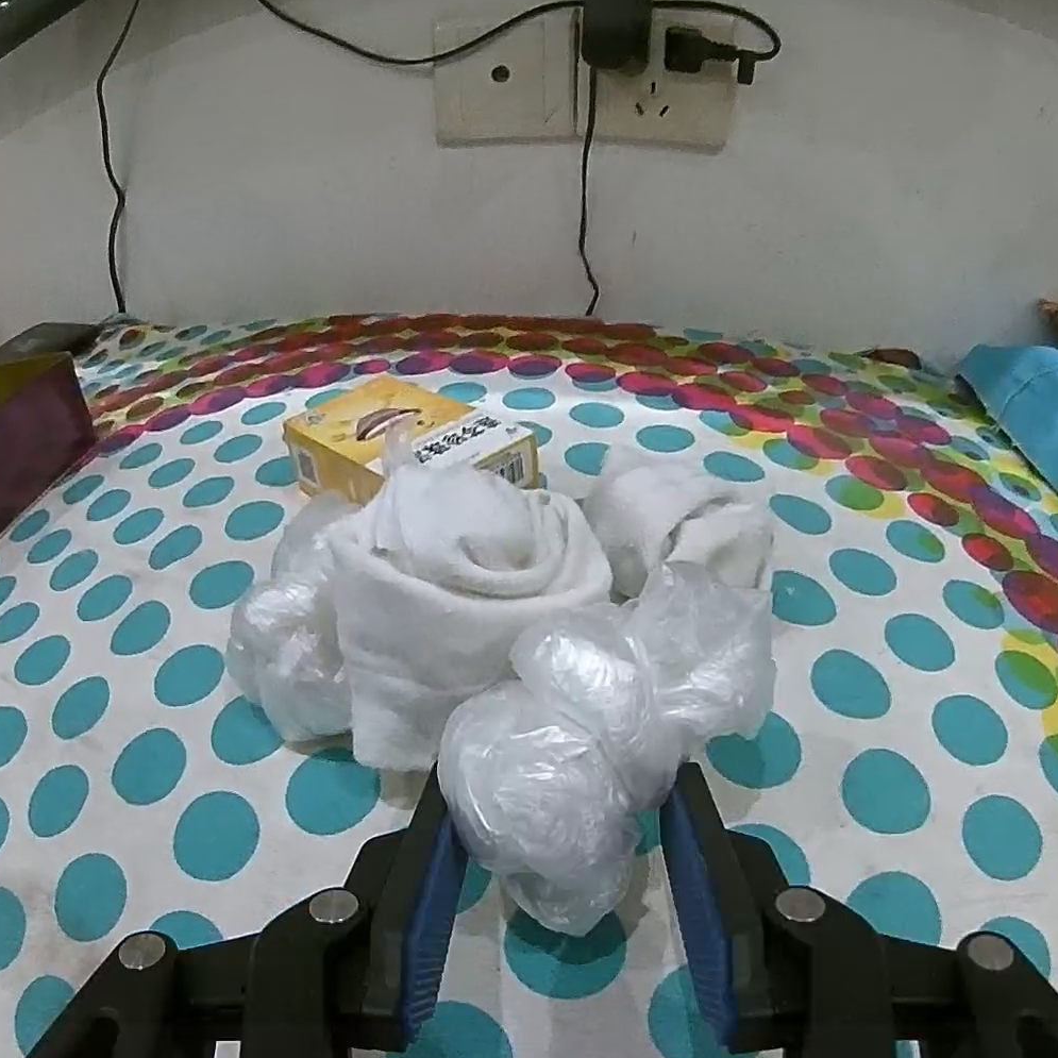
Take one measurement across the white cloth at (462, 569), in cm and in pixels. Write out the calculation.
Physical size ~ 5.7 cm
Endpoints: (347, 678), (546, 491)
Apparent size = sqrt((546 - 347)**2 + (678 - 491)**2) = 273 px
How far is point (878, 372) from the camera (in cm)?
34.1
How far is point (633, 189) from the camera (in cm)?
32.5
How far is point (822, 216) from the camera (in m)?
0.31
